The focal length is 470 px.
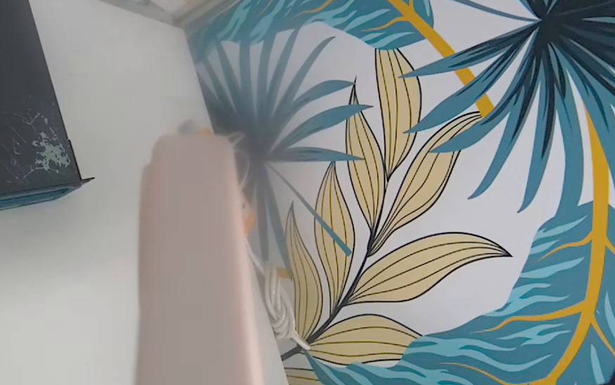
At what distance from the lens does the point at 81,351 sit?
416 mm

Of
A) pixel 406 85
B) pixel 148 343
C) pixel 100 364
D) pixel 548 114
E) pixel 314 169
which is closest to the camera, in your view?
pixel 148 343

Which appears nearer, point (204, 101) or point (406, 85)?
point (406, 85)

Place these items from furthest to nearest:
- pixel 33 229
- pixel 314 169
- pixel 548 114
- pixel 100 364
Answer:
1. pixel 314 169
2. pixel 548 114
3. pixel 100 364
4. pixel 33 229

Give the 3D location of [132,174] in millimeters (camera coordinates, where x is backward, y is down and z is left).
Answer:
(-556, -21, 218)

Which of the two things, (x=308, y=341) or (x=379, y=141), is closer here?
(x=379, y=141)

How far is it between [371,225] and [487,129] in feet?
0.626

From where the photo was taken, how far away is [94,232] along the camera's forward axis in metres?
0.474

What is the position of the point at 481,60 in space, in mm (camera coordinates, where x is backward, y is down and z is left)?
(-682, -159, -209)

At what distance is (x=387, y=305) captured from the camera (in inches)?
29.64

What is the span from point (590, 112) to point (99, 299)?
590 millimetres

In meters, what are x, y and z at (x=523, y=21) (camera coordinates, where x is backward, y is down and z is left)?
(-0.664, -0.197, -0.250)

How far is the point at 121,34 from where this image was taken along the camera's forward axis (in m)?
0.620

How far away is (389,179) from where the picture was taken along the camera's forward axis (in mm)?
735

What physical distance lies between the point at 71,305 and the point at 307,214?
0.430 m

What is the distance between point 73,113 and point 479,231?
0.537m

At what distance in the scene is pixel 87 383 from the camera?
1.354 feet

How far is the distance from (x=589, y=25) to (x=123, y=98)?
0.556 m

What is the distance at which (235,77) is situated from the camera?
806 mm

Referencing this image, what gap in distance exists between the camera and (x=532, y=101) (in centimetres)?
66.7

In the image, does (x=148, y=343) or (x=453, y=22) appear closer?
(x=148, y=343)

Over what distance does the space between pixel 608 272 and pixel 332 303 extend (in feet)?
1.086

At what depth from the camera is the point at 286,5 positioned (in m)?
0.764
